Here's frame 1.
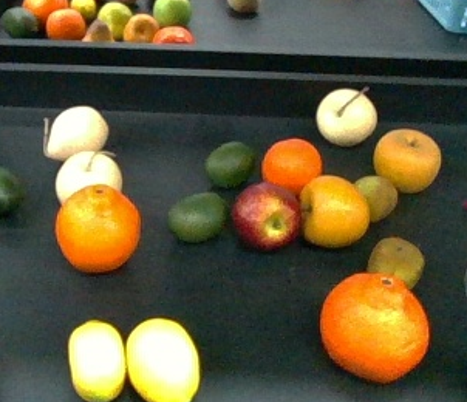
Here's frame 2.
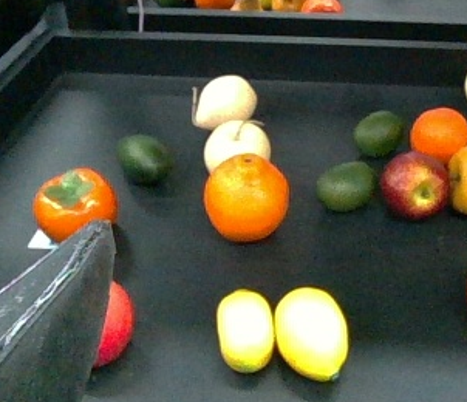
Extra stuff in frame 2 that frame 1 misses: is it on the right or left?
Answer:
left
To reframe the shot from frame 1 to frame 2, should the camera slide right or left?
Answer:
left
